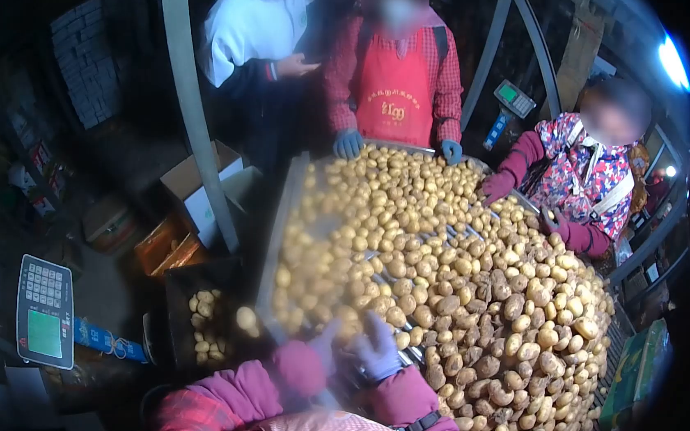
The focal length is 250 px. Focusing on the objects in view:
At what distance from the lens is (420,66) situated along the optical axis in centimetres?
77.9

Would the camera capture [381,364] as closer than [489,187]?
Yes

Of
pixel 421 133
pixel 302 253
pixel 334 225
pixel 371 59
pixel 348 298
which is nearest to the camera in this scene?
pixel 348 298

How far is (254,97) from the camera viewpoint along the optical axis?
0.792 meters

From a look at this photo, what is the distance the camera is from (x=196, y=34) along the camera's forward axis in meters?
0.522

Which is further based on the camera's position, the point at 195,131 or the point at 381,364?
the point at 195,131

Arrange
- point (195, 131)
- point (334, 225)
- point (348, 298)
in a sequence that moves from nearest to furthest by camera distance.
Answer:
point (195, 131) < point (348, 298) < point (334, 225)

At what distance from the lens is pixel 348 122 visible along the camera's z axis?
93.8 cm

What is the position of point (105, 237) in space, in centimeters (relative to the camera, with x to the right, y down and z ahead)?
(-173.8, 18.0, 121.9)

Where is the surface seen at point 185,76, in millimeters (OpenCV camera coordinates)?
(-290, -259, 346)

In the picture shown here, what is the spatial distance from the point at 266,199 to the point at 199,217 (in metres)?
0.379

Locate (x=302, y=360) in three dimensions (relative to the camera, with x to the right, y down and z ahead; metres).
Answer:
(-0.061, 0.228, 0.346)

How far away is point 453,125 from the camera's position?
0.904m

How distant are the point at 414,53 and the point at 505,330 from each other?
886 millimetres

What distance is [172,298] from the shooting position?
0.600 m

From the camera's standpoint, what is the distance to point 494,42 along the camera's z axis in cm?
102.9

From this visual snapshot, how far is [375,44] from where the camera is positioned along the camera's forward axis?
760mm

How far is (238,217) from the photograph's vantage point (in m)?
1.021

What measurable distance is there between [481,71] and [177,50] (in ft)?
4.858

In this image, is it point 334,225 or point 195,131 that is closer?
point 195,131

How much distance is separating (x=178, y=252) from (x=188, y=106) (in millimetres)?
687

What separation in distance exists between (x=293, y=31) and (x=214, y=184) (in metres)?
0.594

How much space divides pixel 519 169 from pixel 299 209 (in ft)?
2.573
